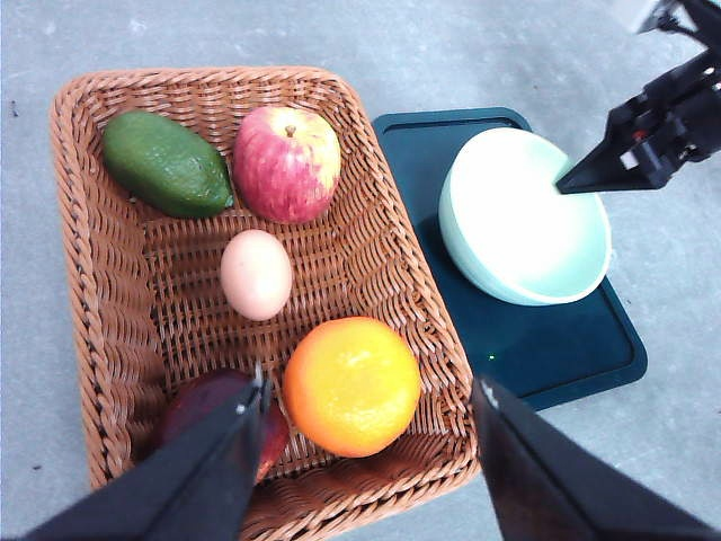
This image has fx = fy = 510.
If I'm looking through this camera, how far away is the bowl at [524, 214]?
Approximately 431 mm.

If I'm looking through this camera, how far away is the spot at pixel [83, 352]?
Approximately 250 mm.

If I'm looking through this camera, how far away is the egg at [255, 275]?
Approximately 304 mm.

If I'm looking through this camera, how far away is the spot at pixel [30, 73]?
Approximately 386 mm.

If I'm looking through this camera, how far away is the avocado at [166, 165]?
Approximately 310 mm.

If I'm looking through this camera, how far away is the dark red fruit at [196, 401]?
Approximately 250 mm.

